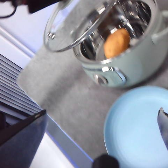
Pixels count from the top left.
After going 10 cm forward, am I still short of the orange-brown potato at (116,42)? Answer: yep
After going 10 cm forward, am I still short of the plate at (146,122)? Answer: yep
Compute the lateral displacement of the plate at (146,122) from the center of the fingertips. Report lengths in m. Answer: 0.101 m right
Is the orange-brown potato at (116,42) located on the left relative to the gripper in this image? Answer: nope
